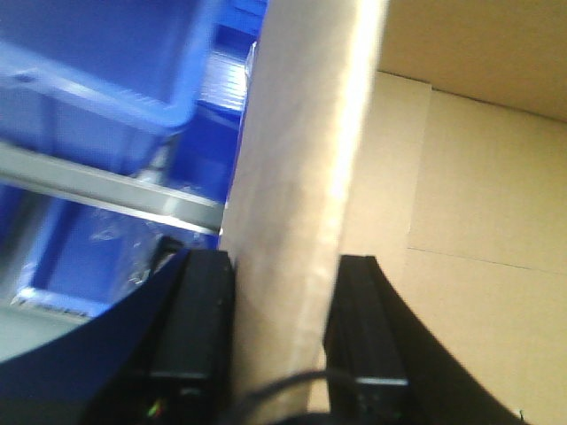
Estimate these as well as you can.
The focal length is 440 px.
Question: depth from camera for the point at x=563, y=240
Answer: around 36.8 cm

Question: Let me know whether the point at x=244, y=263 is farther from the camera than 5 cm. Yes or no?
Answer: yes

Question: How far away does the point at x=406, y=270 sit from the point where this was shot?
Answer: around 33.6 cm

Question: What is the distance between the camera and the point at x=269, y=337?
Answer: around 8.3 cm

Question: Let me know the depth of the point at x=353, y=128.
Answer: around 7.9 cm

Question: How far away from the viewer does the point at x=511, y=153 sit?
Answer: around 36.0 cm

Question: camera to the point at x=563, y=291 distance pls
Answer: around 36.6 cm

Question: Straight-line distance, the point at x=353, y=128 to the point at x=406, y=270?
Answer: around 28.1 cm

